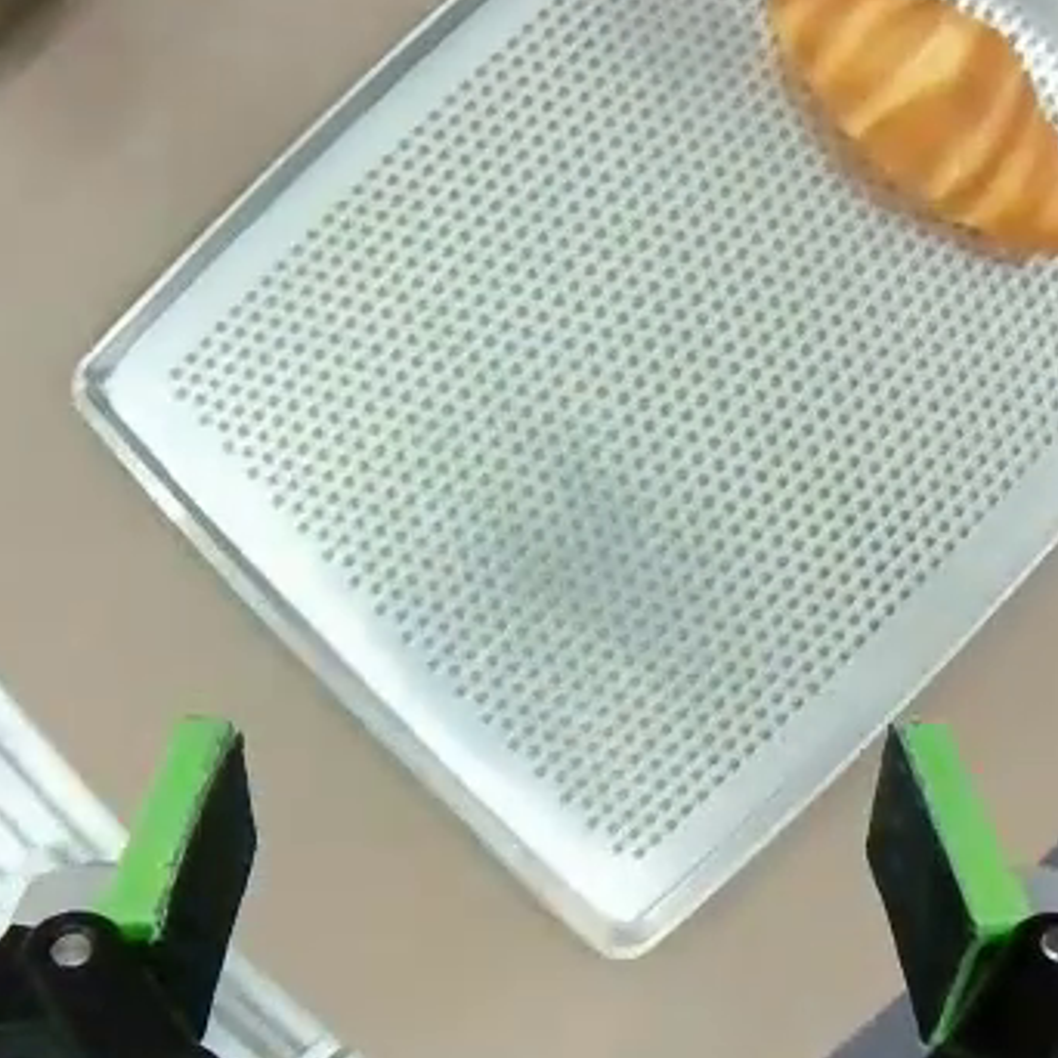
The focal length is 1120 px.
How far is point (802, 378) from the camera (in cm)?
40.5
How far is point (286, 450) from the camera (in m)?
0.406
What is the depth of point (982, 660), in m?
0.402
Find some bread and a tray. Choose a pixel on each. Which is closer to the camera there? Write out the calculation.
Bread: at (929, 100), depth ~ 35.9 cm
Tray: at (614, 447), depth ~ 40.5 cm
Compare the depths: 35.9 < 40.5
Answer: bread
